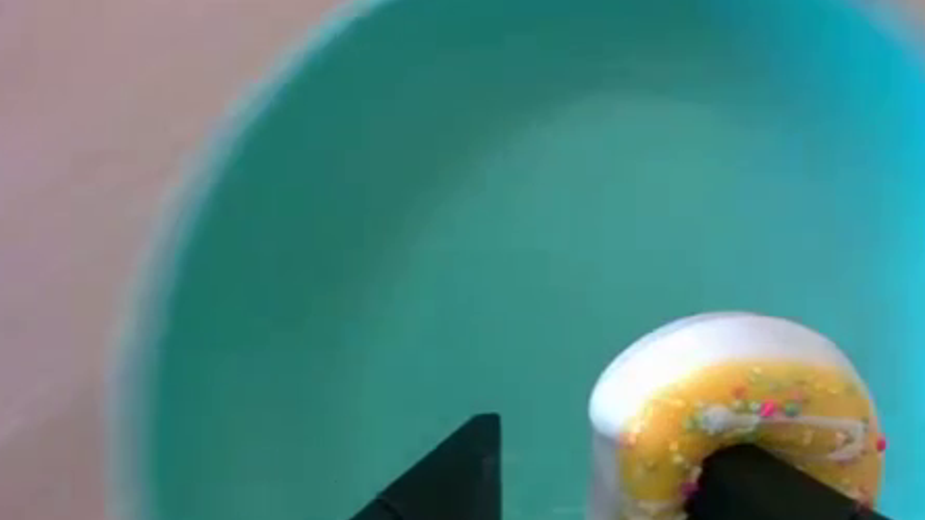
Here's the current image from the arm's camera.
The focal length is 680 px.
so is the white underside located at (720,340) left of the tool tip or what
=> no
